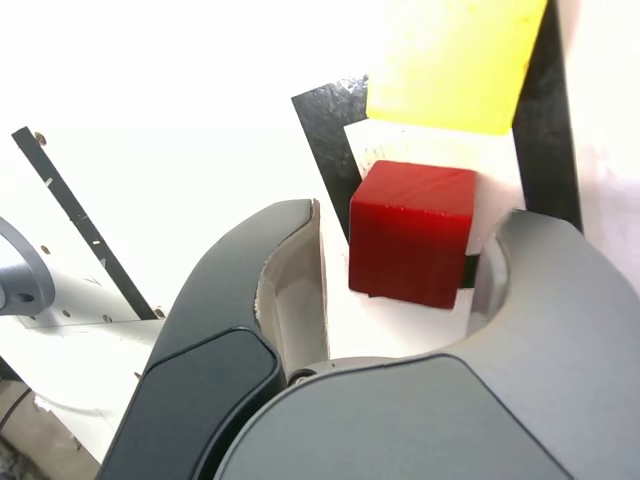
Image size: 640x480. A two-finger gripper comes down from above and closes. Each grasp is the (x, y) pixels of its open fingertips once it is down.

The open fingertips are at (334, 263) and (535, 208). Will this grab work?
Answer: Yes

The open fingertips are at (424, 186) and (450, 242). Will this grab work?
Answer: No

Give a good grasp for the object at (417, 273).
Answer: [[341, 208], [495, 232]]

